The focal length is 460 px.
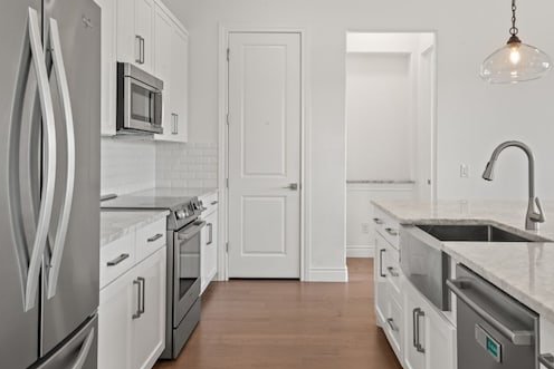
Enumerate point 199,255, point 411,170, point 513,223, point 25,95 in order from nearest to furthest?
point 25,95 → point 513,223 → point 199,255 → point 411,170

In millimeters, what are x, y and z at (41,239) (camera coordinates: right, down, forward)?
(-560, 130, 1137)

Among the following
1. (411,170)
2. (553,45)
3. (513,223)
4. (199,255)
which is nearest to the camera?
(513,223)

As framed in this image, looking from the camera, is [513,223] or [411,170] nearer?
[513,223]

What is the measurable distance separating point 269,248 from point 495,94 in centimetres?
271

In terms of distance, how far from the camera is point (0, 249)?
1049 millimetres

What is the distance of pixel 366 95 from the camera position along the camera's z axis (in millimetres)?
5824

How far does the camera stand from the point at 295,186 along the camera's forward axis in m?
4.59

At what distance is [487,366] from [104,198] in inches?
108

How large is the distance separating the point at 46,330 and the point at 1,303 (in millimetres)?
247

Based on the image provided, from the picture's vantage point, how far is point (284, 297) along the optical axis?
4.06m

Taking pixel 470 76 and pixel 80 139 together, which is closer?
pixel 80 139

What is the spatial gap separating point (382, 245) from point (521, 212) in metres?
0.86

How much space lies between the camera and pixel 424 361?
201cm

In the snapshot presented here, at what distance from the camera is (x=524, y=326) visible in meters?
1.09

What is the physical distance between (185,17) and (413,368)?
380 centimetres

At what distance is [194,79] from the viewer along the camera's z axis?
15.0 ft

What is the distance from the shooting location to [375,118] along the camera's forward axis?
5834 mm

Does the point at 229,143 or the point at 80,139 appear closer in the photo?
the point at 80,139

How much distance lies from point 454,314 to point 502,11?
386 centimetres

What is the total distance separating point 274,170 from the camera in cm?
461

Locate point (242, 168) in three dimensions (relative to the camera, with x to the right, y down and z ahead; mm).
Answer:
(-336, -158, 4613)

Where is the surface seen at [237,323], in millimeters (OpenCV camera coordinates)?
(-284, 1007, 3408)
